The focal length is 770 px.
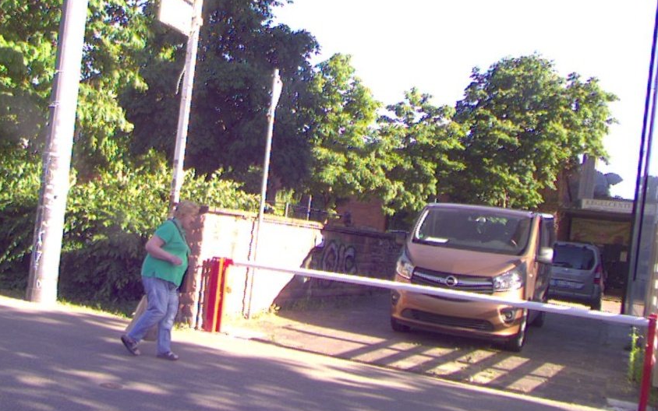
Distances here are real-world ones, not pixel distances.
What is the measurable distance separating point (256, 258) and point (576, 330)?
6.77 metres

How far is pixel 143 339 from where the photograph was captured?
7.88 m

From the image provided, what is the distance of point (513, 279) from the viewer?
35.9 ft

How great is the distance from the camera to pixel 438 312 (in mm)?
10726

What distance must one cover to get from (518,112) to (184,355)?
112ft

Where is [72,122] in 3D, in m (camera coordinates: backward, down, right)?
(-10.58, -1.15, -3.64)

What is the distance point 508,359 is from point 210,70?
14.2m

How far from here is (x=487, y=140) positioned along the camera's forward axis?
116 ft

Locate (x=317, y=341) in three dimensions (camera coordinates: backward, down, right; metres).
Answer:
(-10.32, 1.75, -0.17)

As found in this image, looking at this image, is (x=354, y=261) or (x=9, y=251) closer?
(x=9, y=251)

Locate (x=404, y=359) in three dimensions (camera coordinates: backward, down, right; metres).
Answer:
(-9.73, 1.85, 0.91)

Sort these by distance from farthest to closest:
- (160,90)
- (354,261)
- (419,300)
(160,90), (354,261), (419,300)

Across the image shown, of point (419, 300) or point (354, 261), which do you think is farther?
point (354, 261)

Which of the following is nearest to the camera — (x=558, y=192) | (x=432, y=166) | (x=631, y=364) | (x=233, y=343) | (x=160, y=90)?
(x=233, y=343)

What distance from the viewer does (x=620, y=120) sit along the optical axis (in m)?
37.6

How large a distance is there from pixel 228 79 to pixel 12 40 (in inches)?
371

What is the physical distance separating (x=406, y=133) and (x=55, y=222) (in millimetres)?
26626

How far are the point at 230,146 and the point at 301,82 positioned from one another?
3.55 metres

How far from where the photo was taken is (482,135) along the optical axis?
35.9 metres

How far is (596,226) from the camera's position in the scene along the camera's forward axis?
146 feet

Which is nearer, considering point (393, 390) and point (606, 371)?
point (393, 390)

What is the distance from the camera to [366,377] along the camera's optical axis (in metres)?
8.36

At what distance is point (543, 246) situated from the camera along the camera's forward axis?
12447mm
